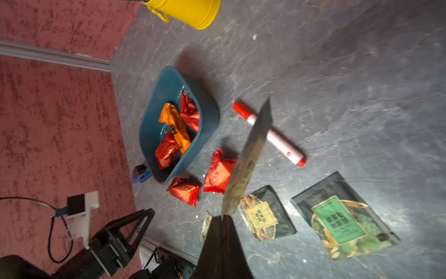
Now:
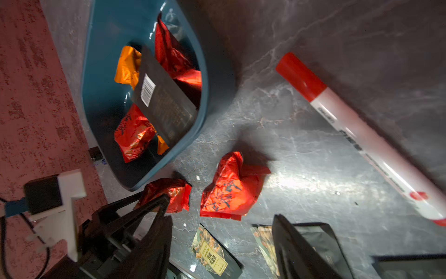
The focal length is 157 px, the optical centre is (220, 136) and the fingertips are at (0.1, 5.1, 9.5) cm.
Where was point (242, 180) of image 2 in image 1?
[222, 162]
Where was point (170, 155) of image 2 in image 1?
[183, 157]
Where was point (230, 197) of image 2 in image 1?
[217, 173]
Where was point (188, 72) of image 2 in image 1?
[195, 113]
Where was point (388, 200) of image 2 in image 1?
[288, 163]
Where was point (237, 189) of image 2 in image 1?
[220, 167]
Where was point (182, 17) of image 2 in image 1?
[189, 90]
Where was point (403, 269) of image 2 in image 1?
[301, 199]
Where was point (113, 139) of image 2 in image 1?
[154, 155]
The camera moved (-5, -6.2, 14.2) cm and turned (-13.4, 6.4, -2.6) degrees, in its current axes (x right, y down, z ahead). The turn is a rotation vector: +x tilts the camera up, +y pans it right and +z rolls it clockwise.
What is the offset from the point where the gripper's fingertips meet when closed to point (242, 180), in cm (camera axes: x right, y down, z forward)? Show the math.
Same point in image 1: (222, 162)
Lens distortion: small
With the camera's turn undone = (222, 162) rotated by (13.4, -6.4, 2.6) degrees = (204, 125)
Parallax in y = 125 - 180 = -55 px
Pixels from centre = 125 - 136 = -11 px
Depth = (focal length × move down - pixels from centre × move ahead) / parallax = (157 × (-6.2) - (-11) × 14.2) / (-55) = (-973.4 - (-156.2)) / (-55) = -817.2 / (-55) = 14.9 cm
Right of the camera ≈ 2.1 cm
Down from the camera ≈ 3.9 cm
Offset = (right, down, depth) - fingertips = (2.1, 3.9, 14.9) - (0.1, 5.1, 9.5) = (2.0, -1.2, 5.4) cm
Between the fingers? no
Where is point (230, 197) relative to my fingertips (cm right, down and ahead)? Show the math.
Same point in image 1: (217, 173)
Lens distortion: small
With the camera's turn undone = (217, 173) rotated by (13.4, -6.4, 2.6) degrees = (199, 135)
Parallax in y = 135 - 197 = -62 px
Pixels from centre = 135 - 136 = -1 px
Depth = (focal length × move down - pixels from centre × move ahead) / parallax = (157 × (-6.2) - (-1) × 14.2) / (-62) = (-973.4 - (-14.2)) / (-62) = -959.2 / (-62) = 15.5 cm
Right of the camera ≈ 1.0 cm
Down from the camera ≈ 5.6 cm
Offset = (right, down, depth) - fingertips = (1.0, 5.6, 15.5) - (0.1, 5.1, 9.5) = (0.9, 0.5, 6.0) cm
Between the fingers? no
